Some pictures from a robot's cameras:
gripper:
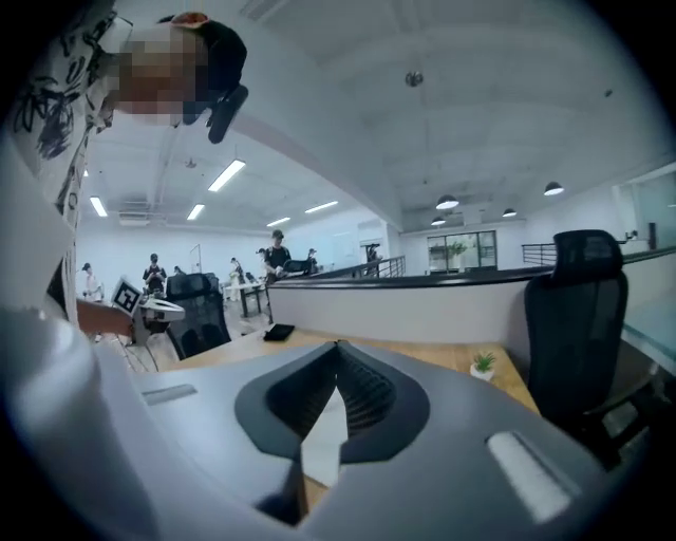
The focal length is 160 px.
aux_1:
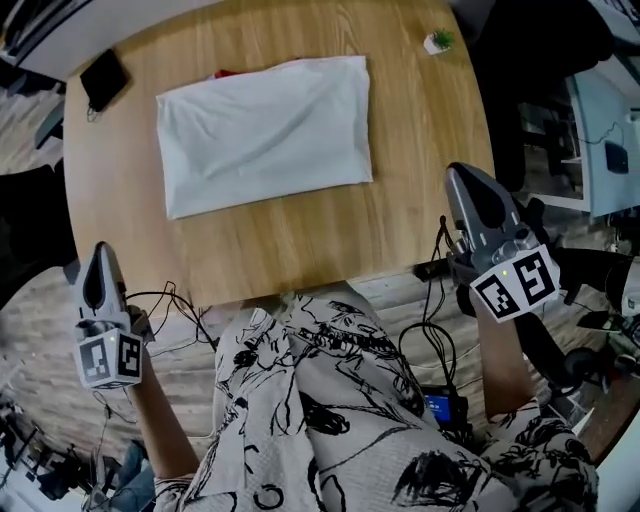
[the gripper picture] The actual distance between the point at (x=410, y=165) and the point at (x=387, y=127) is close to 1.53 meters.
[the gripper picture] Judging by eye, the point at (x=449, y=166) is 3.44 meters from the camera.
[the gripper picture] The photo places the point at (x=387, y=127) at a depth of 2.41 meters.
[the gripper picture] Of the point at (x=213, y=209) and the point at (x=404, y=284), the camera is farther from the point at (x=213, y=209).
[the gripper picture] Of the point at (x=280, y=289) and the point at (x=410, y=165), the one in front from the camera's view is the point at (x=280, y=289).
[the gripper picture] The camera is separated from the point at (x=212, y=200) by 4.10 meters.
